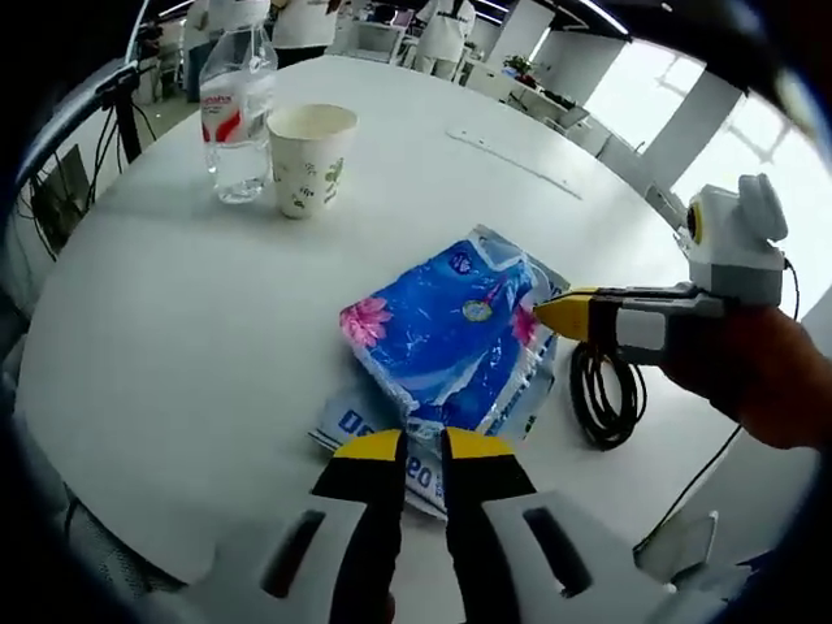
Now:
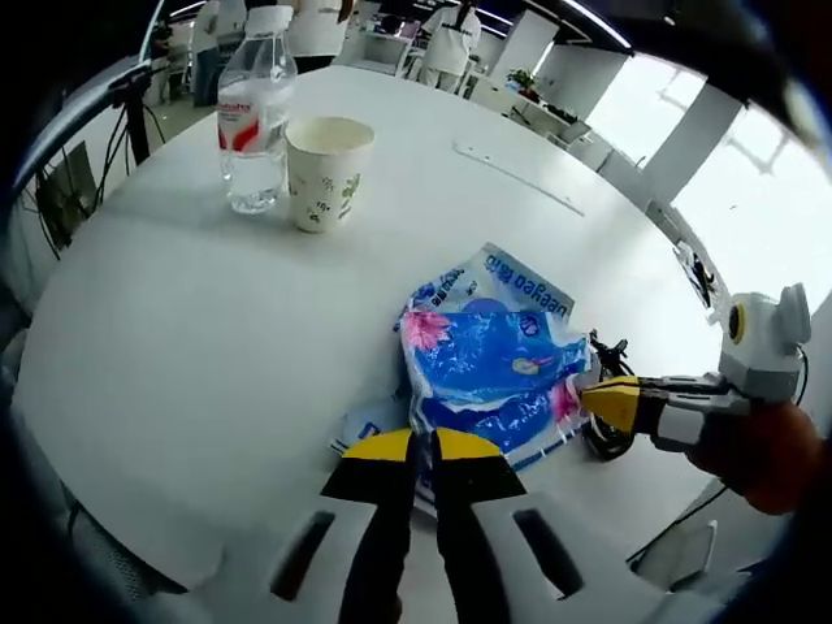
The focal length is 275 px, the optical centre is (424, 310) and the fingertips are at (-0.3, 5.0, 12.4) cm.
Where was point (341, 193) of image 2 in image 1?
[324, 177]
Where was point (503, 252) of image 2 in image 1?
[495, 234]
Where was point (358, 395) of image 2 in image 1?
[339, 381]
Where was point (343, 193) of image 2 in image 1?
[327, 177]
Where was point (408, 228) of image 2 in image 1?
[397, 211]
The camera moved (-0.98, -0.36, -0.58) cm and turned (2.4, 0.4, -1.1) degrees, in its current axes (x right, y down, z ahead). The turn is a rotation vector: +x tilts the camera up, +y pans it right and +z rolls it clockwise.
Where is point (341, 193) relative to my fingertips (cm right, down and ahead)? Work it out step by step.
Same point in image 1: (324, 177)
Lens distortion: too large to triangulate
Estimated depth ≈ 17.9 cm
Right of the camera ≈ -6.0 cm
Down from the camera ≈ -8.4 cm
From the fingertips = (right, down, depth) − fingertips = (-6.0, -8.4, 17.9) − (-0.3, 5.0, 12.4) = (-5.7, -13.4, 5.5) cm
Between the fingers? no
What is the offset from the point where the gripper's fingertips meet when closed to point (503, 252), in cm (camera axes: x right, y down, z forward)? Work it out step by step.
Same point in image 1: (495, 234)
Lens distortion: small
With the camera's turn undone = (495, 234) rotated by (-2.4, -0.4, 1.1) degrees = (494, 248)
Shift in x = 494 − 503 = -9 px, too small to triangulate
Estimated depth ≈ 23.7 cm
Right of the camera ≈ 7.1 cm
Down from the camera ≈ -5.2 cm
From the fingertips = (right, down, depth) − fingertips = (7.1, -5.2, 23.7) − (-0.3, 5.0, 12.4) = (7.4, -10.2, 11.3) cm
Between the fingers? no
